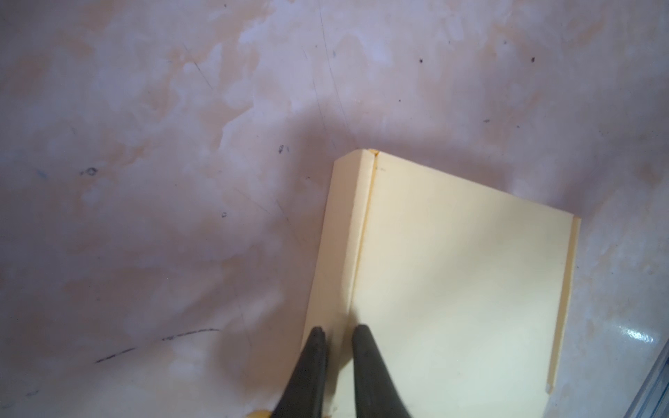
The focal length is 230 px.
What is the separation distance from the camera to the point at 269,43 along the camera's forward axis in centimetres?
11.7

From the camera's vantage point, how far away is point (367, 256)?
96 mm

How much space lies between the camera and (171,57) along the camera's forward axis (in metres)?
0.10

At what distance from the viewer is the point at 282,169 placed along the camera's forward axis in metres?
0.12

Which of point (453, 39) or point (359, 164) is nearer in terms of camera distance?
point (359, 164)

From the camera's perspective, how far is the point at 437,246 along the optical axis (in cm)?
10.8

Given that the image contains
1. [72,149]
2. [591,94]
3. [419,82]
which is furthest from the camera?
[591,94]

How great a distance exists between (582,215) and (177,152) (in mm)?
320

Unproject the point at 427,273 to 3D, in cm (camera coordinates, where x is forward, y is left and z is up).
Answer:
(10.7, -4.0, -2.9)

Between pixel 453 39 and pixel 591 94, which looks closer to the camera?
pixel 453 39

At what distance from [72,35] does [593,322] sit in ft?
1.38

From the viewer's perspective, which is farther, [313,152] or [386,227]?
[313,152]

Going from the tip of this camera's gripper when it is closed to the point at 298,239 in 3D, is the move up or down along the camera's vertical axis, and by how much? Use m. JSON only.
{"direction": "up", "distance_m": 0.034}

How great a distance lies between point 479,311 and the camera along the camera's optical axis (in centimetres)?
11.9

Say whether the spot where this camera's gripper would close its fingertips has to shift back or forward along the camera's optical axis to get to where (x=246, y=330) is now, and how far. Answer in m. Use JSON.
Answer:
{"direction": "forward", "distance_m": 0.026}

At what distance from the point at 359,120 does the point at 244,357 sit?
13.4 cm

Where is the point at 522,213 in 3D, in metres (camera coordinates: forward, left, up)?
(0.128, -0.100, -0.004)

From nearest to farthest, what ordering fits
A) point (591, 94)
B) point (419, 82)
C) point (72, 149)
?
point (72, 149), point (419, 82), point (591, 94)

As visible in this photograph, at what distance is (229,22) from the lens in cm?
11.1

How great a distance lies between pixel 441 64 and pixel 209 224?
165mm

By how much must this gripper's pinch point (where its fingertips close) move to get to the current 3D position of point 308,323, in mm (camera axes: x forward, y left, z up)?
(32, 16, -8)

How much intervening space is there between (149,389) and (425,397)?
0.13 m

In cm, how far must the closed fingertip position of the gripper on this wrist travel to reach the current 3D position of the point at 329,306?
1.3

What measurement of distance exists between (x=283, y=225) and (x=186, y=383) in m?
0.08

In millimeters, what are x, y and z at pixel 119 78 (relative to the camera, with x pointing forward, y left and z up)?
(98, 91, 50)

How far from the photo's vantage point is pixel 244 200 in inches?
4.59

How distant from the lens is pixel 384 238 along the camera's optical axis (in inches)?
3.87
